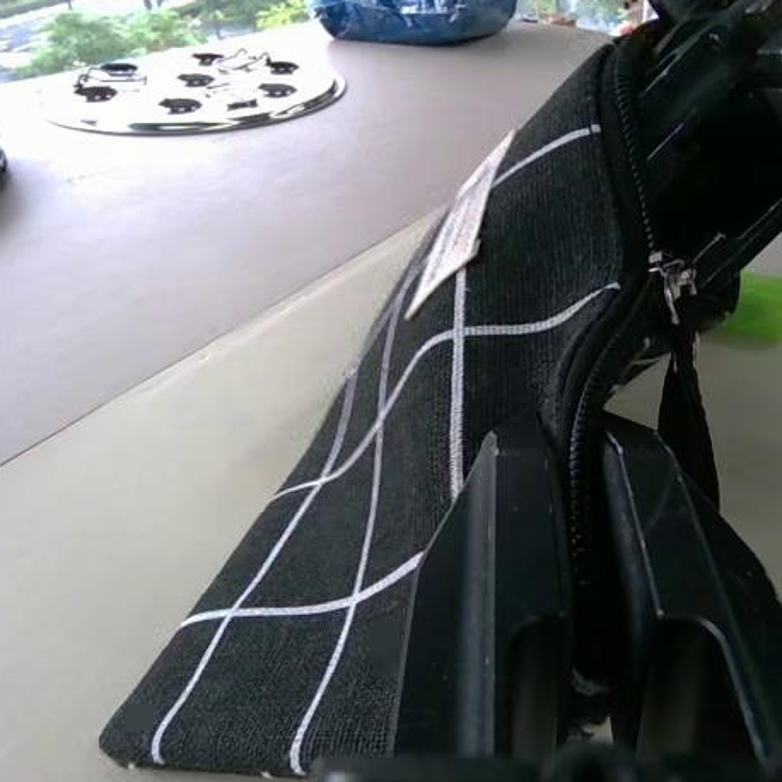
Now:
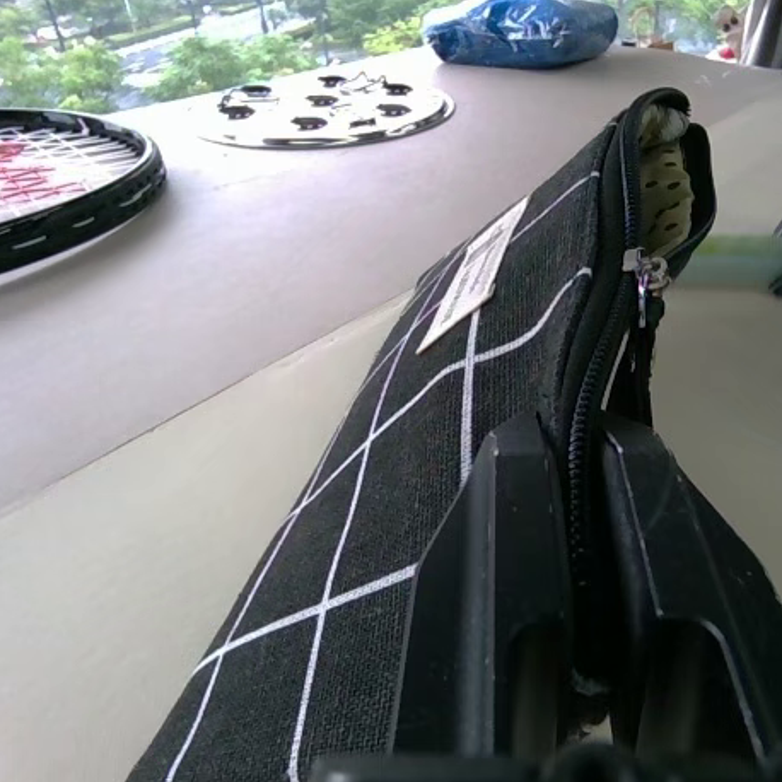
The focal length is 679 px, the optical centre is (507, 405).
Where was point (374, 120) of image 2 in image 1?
[256, 101]
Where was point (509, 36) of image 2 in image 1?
[402, 10]
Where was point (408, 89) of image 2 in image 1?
[295, 67]
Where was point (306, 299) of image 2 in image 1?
[172, 308]
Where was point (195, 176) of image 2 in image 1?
[44, 168]
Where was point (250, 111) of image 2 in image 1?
[111, 92]
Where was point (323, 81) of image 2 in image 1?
[198, 58]
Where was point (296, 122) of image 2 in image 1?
[165, 104]
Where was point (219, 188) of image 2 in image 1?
[73, 181]
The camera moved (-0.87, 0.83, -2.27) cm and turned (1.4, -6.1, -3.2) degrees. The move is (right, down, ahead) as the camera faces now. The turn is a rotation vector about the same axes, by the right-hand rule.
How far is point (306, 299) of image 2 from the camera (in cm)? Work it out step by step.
Match in image 1: (172, 308)
Lens distortion: small
Without the rotation = (172, 308) rotated by (-1.4, 6.1, 3.2) degrees = (264, 313)
Parallax in x = 264 - 306 = -42 px
Pixels from centre = 264 - 507 = -243 px
Depth = (focal length * move right - pixels from centre * move ahead) / parallax = (679 * (-0.87) - (-243) * (-2.27)) / (-42) = (-590.73 - 551.61) / (-42) = -1142.34 / (-42) = 27.2 cm
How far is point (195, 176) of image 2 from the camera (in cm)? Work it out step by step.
Match in image 1: (44, 168)
Lens distortion: too large to triangulate
Estimated depth ~ 37.5 cm
